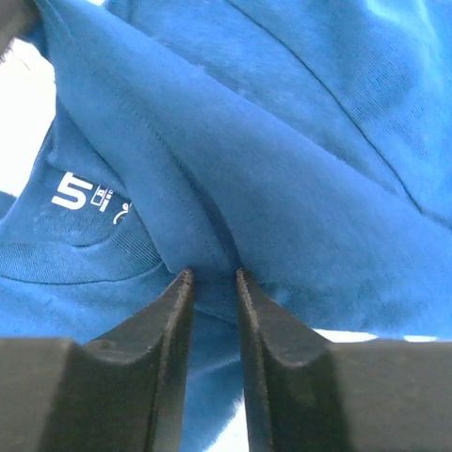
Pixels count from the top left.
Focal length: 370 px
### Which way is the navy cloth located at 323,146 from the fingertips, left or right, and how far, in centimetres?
Approximately 4.1 cm to the right.

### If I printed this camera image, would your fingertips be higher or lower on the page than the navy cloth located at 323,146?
In the camera image, the fingertips appear lower than the navy cloth located at 323,146.

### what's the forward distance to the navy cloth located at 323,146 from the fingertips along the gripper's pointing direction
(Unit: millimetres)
Something like 32 mm.

